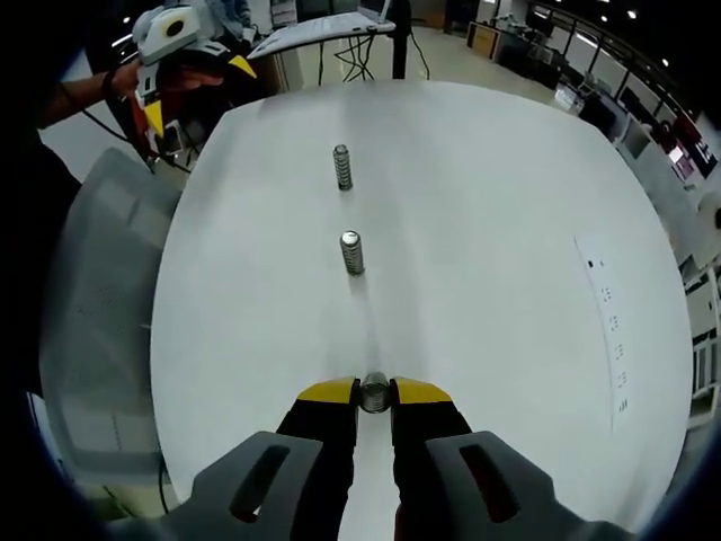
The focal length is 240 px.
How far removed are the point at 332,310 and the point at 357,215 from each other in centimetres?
10.3

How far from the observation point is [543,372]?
0.177m

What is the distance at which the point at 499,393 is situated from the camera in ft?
0.568

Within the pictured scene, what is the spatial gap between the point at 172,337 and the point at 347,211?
24.6 centimetres

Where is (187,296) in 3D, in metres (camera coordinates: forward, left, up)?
(0.212, 0.206, -0.024)

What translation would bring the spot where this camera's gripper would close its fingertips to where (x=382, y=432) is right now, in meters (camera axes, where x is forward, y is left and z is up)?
(0.040, -0.006, -0.067)

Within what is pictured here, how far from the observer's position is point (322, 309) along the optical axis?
0.679 ft

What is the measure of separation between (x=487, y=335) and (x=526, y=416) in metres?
0.096

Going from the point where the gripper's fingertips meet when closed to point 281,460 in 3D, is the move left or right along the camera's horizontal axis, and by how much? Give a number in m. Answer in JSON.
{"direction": "left", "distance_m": 0.028}

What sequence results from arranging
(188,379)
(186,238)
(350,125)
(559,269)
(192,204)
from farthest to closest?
1. (350,125)
2. (192,204)
3. (186,238)
4. (559,269)
5. (188,379)

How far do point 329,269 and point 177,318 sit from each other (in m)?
0.188

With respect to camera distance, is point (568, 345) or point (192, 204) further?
point (192, 204)

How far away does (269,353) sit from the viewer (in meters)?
0.191

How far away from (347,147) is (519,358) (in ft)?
1.068

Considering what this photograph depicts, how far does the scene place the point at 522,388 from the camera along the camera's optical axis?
17.3 centimetres

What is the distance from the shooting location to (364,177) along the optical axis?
26.7 cm

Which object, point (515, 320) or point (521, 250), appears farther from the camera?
point (521, 250)

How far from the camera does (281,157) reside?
288mm

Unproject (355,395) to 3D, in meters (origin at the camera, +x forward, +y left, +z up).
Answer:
(0.101, 0.007, -0.055)

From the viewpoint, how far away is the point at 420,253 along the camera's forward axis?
22.7cm

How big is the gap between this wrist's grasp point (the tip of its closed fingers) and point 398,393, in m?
0.034

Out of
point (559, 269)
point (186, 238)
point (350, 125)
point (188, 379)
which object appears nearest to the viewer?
point (188, 379)

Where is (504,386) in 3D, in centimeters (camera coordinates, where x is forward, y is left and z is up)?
(17.6, -12.2, -10.0)

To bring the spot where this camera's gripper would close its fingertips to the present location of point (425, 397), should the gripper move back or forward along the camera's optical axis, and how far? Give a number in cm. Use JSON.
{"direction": "back", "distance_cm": 3.8}

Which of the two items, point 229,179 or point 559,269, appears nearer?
point 559,269

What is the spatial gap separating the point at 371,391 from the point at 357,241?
101mm

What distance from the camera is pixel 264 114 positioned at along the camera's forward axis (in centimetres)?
34.9
